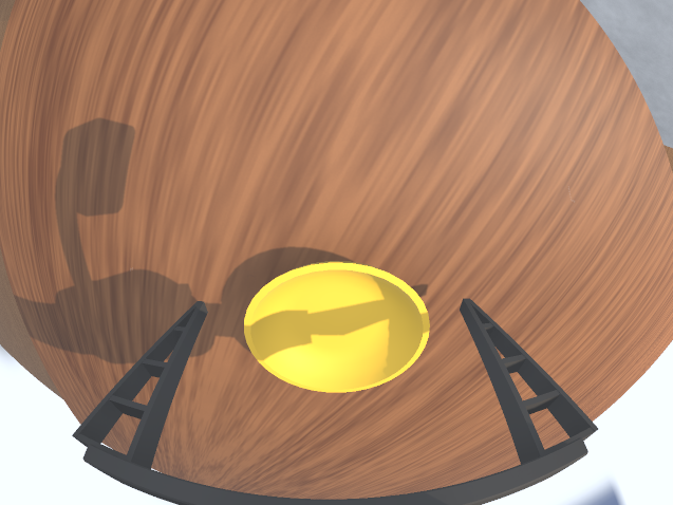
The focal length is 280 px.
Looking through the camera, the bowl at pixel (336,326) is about 131 mm away.
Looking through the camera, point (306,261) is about 118 mm away.
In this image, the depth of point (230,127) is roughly 90 mm.
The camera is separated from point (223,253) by 116 mm.
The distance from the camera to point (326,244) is 114 mm.
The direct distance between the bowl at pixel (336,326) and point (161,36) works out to 151 mm.
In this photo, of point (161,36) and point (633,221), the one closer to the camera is point (161,36).
